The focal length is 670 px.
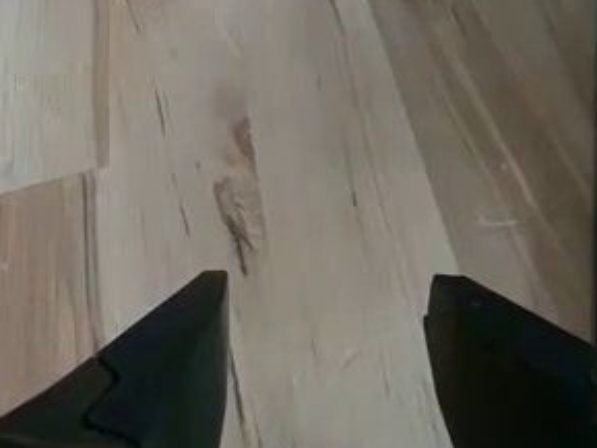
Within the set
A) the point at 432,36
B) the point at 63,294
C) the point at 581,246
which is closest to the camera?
the point at 581,246

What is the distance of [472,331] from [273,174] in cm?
10.7

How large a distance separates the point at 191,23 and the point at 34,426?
18.5cm

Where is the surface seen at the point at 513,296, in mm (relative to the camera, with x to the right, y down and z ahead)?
(49, 16, 157)

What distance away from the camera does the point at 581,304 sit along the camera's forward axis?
0.504ft

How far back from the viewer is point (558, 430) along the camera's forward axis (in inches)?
2.73

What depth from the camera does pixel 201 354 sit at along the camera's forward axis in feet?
0.273

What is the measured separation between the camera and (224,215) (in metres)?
0.183

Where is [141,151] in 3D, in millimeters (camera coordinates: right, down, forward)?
(-47, -22, 200)

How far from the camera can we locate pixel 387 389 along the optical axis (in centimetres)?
15.2

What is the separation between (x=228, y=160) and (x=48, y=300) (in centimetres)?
6.2

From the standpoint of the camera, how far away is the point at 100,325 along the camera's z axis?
0.569ft

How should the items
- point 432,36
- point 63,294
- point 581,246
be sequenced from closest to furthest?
point 581,246 → point 63,294 → point 432,36

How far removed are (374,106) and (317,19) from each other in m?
0.042

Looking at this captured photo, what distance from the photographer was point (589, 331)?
0.493 feet

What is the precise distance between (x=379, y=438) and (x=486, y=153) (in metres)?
0.077

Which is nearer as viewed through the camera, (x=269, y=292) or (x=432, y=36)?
(x=269, y=292)

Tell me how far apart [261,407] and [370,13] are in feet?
0.409

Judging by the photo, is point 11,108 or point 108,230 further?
point 11,108

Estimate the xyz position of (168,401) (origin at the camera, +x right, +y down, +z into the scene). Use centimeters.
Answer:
(-1.3, 1.8, 6.9)

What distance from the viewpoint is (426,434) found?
146 millimetres

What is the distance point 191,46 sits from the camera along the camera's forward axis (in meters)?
0.219
